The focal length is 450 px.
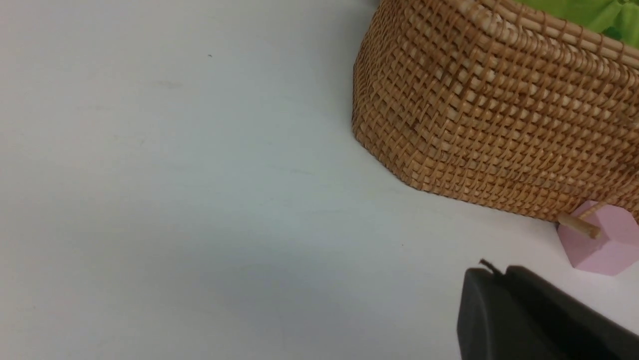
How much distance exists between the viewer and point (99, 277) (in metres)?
0.204

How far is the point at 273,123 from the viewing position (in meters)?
0.317

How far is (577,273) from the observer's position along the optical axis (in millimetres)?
309

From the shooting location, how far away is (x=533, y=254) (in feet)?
1.011

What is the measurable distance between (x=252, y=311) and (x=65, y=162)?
129 millimetres

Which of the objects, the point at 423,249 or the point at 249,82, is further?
the point at 249,82

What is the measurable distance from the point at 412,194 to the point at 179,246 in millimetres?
159

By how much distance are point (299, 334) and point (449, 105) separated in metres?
0.157

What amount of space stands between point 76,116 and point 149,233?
0.310 ft

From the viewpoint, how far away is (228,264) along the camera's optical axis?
0.229m

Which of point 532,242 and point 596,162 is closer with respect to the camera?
point 596,162

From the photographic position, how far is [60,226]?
0.707ft

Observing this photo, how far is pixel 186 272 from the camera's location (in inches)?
8.62

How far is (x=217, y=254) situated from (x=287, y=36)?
245 millimetres

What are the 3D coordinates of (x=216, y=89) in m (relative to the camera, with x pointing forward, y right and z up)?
(0.322, -0.075, 0.068)

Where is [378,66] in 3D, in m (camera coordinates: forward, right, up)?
(0.306, 0.038, 0.081)

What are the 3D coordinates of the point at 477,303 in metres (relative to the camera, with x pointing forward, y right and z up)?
(0.101, 0.034, -0.026)

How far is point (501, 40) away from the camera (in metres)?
0.238

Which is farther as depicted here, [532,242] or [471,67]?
[532,242]

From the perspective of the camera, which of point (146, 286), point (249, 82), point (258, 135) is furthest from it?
point (249, 82)

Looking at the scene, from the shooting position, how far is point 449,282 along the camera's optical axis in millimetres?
267

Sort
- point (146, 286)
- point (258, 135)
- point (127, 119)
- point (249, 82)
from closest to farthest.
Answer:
point (146, 286)
point (127, 119)
point (258, 135)
point (249, 82)

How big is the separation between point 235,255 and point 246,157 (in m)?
0.074
